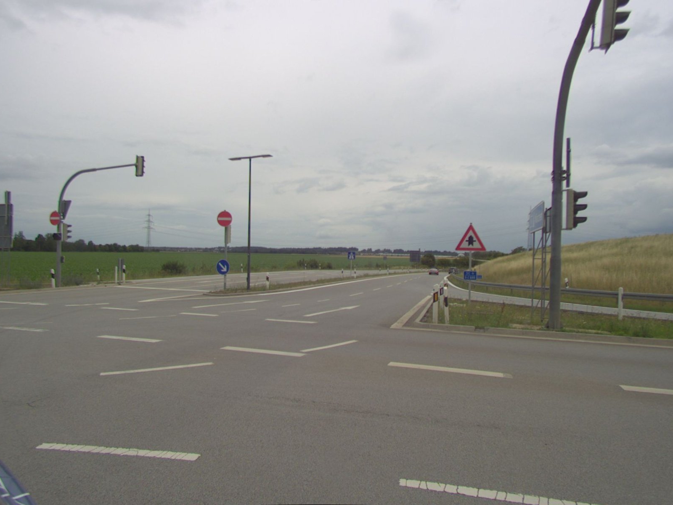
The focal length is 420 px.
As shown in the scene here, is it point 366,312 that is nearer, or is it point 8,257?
point 366,312

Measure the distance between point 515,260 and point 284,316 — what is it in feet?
230

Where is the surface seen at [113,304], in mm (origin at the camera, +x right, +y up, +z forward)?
(-8207, -1839, 15076)

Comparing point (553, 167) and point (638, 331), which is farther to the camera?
point (553, 167)

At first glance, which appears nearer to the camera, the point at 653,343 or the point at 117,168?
the point at 653,343

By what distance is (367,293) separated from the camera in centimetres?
2553

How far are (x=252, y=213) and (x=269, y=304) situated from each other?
5.37 m

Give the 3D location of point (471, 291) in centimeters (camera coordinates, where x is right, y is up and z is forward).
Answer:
(1099, -309, 3480)

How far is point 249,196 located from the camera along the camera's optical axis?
22.3m

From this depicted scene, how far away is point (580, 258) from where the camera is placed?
158 feet

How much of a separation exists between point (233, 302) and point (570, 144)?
1275 cm

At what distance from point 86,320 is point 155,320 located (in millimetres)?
1665

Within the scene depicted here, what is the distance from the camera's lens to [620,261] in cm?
3600

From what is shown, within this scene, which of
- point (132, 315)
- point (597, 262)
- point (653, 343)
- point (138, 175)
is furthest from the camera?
point (597, 262)

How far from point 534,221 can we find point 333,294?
41.0 feet

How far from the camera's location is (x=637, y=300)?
76.2ft

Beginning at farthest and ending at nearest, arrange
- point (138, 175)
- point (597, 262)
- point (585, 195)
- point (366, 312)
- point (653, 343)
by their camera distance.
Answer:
point (597, 262), point (138, 175), point (366, 312), point (585, 195), point (653, 343)

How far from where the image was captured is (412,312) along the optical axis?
14.5 meters

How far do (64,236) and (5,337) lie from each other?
16948 millimetres

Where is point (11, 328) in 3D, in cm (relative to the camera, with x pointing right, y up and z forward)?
(-721, -164, 901)

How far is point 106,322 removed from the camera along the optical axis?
10317 mm

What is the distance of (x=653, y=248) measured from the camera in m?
43.9

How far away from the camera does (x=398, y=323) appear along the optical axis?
11.3 m
